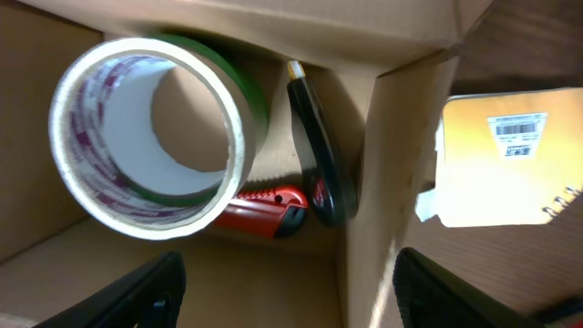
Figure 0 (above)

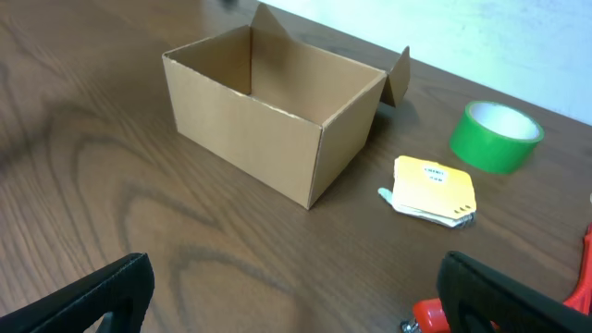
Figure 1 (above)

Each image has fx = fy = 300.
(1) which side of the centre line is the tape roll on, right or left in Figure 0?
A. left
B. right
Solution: A. left
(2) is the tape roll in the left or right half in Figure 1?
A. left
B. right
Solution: B. right
